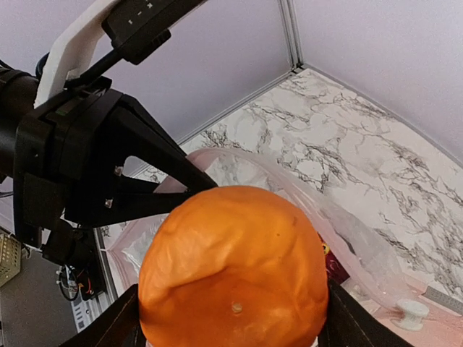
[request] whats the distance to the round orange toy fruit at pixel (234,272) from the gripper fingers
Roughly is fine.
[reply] 3 cm
